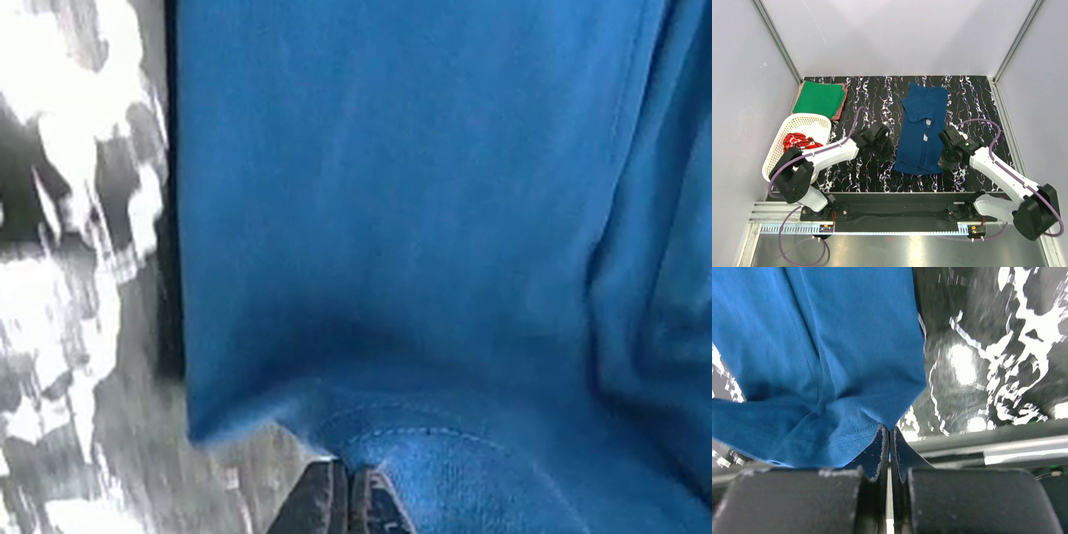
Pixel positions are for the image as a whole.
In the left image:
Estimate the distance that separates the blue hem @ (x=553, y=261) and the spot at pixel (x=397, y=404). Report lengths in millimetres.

about 60 millimetres

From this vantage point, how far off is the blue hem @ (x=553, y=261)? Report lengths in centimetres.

about 23.6 centimetres

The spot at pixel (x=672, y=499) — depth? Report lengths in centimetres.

about 22.3 centimetres

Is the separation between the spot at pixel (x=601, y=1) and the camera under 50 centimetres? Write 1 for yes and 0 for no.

1

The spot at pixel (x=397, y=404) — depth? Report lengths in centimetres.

about 20.3 centimetres

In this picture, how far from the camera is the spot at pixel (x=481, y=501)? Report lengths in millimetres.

about 193 millimetres

